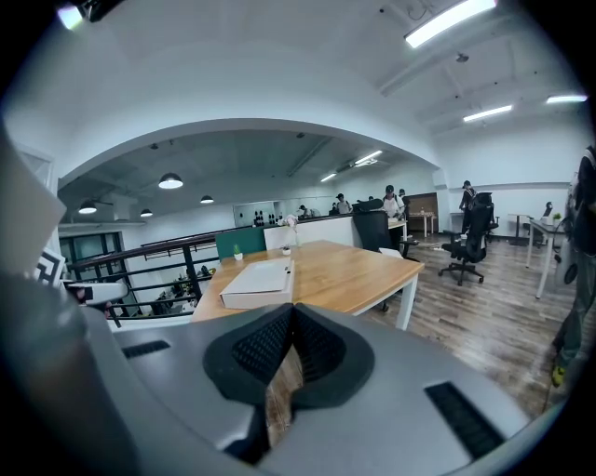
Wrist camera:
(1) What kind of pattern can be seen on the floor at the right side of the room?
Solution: The floor has a wood-plank pattern in mixed brown and greyish tones.
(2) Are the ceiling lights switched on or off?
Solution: Switched on
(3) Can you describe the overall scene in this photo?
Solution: A gripper faces a wooden-topped table holding a flat white box and a small potted plant, in a bright office with white walls. Black office chairs, more desks and several people are further back, and a dark railing runs along the left.
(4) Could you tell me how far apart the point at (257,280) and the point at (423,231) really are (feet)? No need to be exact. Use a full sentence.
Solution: The distance from the point at (257,280) to the point at (423,231) is 19 ft.
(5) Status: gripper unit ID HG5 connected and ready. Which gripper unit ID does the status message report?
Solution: HG5
